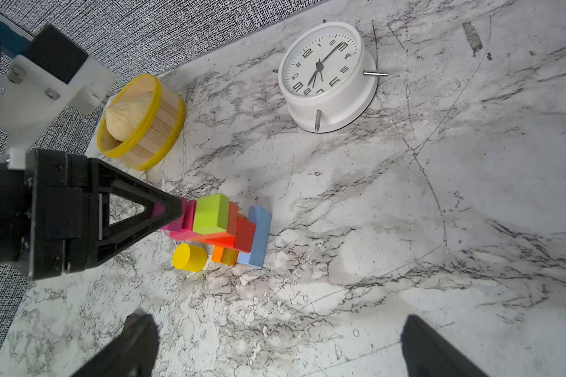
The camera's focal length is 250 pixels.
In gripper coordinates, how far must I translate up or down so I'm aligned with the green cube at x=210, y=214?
You'd move 1.4in down.

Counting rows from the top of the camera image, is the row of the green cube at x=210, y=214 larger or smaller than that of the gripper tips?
The row number is smaller for the green cube at x=210, y=214.

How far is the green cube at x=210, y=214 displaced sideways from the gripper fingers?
2.4in to the left, roughly.

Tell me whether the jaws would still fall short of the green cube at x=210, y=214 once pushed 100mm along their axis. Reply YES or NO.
YES

